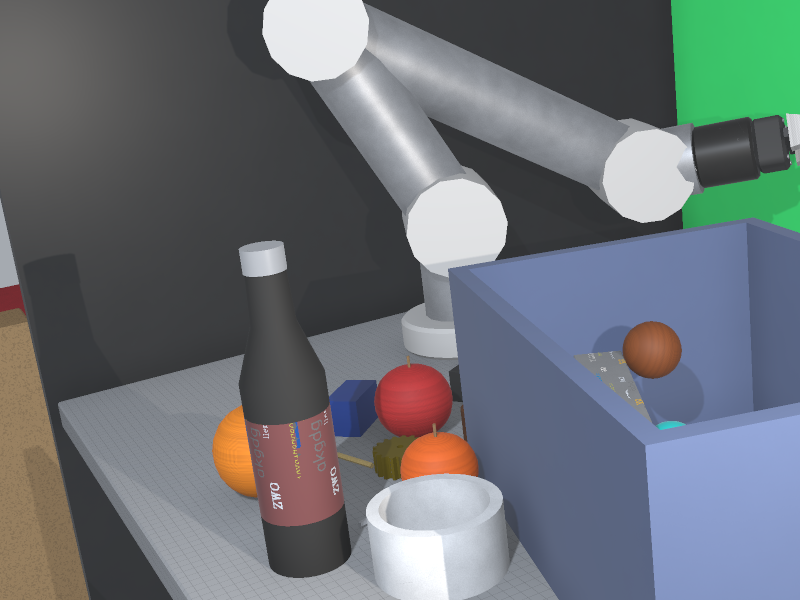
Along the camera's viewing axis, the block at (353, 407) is 99 cm out.
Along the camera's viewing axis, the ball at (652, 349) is 79 cm out.
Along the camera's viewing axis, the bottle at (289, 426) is 73 cm out.
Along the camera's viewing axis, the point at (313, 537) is 76 cm out.
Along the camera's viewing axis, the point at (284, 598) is 74 cm out.
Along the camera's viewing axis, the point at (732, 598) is 53 cm out.
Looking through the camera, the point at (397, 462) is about 90 cm away.
